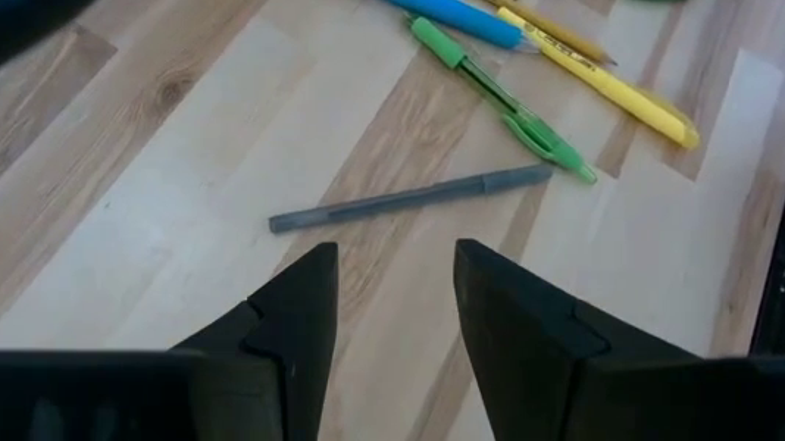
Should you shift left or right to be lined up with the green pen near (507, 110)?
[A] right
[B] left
[A]
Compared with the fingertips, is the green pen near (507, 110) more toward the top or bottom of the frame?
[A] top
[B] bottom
[A]
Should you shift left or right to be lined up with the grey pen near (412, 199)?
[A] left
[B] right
[B]
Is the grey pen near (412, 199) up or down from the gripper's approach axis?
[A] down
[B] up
[A]
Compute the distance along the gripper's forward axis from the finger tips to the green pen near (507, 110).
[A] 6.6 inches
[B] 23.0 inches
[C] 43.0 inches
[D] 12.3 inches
[A]
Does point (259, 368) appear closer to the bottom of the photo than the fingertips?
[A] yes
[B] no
[A]
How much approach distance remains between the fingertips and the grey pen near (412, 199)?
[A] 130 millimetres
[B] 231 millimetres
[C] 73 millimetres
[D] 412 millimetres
[A]
